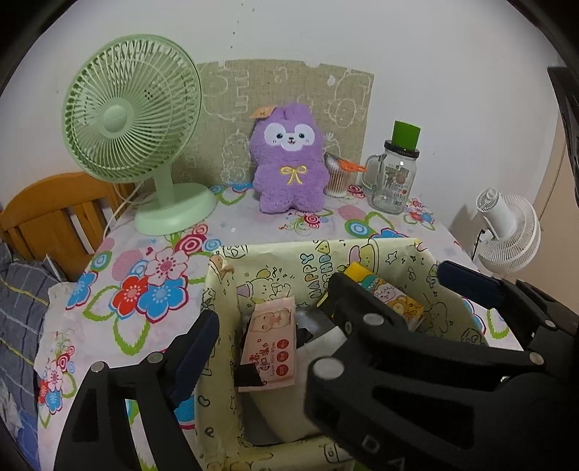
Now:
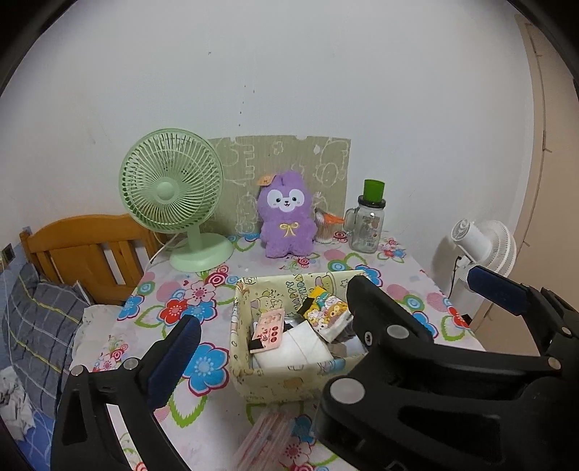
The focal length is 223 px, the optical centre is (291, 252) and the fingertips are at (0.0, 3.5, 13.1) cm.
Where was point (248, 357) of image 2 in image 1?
[235, 397]
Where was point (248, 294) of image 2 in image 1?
[232, 275]
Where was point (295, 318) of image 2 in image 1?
[313, 316]
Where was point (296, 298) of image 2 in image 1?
[315, 281]
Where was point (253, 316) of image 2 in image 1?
[242, 309]
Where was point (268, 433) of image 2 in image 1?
out of view
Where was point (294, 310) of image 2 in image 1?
[308, 300]
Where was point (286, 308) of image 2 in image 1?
[297, 297]
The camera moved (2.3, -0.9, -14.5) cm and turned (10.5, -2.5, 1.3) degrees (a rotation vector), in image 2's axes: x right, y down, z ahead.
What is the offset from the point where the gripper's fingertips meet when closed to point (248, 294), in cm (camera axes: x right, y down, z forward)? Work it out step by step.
Match in image 1: (232, 275)
Lens distortion: small
With the camera's turn undone = (232, 275) rotated by (-10.5, 2.5, -1.3) degrees = (241, 318)
Disparity in y = 318 − 294 = 24 px
Pixels from centre = 318 − 252 = 66 px
Depth = (focal length × move down − pixels from centre × move ahead) ÷ disparity = (223 × (-0.9) − 66 × (-14.5)) ÷ 24 = (-200.7 − (-957)) ÷ 24 = 756.3 ÷ 24 = 31.5 cm
Right of the camera = (x − centre x) × depth ÷ focal length = (248 − 291) × 31.5 ÷ 223 = -6.1 cm
Down from the camera = (y − centre y) × depth ÷ focal length = (294 − 252) × 31.5 ÷ 223 = 5.9 cm
Offset = (right, down, depth) − fingertips = (-6.1, 5.9, 31.5) − (0.0, 3.5, 13.1) = (-6.1, 2.4, 18.4) cm
Between the fingers? no
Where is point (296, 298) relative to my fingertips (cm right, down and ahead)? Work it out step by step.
Match in image 1: (315, 281)
Lens distortion: small
With the camera's turn undone = (315, 281) rotated by (-10.5, 2.5, -1.3) degrees = (327, 324)
Disparity in x = 327 − 296 = 31 px
Pixels from centre = 327 − 291 = 36 px
Depth = (focal length × move right − pixels from centre × move ahead) ÷ disparity = (223 × 2.3 − 36 × (-14.5)) ÷ 31 = (512.9 − (-522)) ÷ 31 = 1034.9 ÷ 31 = 33.4 cm
Right of the camera = (x − centre x) × depth ÷ focal length = (296 − 291) × 33.4 ÷ 223 = 0.7 cm
Down from the camera = (y − centre y) × depth ÷ focal length = (298 − 252) × 33.4 ÷ 223 = 6.9 cm
Offset = (right, down, depth) − fingertips = (0.7, 6.9, 33.4) − (0.0, 3.5, 13.1) = (0.7, 3.4, 20.3) cm
Between the fingers? no
